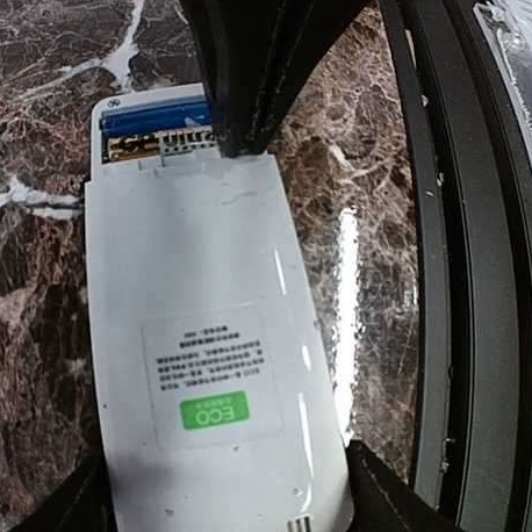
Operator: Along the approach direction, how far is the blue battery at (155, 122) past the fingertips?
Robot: 6.0 cm.
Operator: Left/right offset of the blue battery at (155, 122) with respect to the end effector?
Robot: Left by 2.3 cm.
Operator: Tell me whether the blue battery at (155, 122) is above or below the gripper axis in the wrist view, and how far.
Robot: Up by 7.7 cm.
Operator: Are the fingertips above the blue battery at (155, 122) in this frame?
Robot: No.
